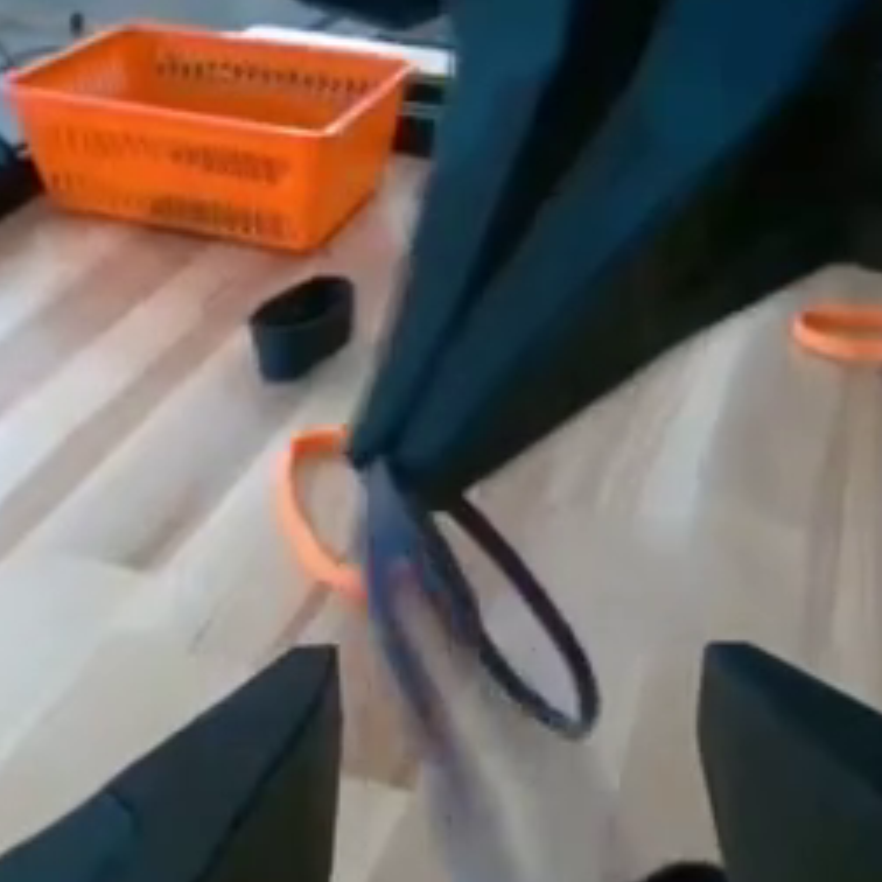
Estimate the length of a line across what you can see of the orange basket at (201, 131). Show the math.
Real size ≈ 16.1 cm
Edge pixels: (15, 109), (386, 160)
Size in the image = √((386 - 15)² + (160 - 109)²) = 374 px
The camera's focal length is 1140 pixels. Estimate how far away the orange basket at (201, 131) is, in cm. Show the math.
Distance = focal length · real size / size in the image = 1140 · 16.1 / 374 = 49.1 cm
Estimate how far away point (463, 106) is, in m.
0.13
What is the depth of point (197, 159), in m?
0.47
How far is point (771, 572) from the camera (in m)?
0.32
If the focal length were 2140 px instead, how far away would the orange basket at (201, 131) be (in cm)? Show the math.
Distance = focal length · real size / size in the image = 2140 · 16.1 / 374 = 92.1 cm
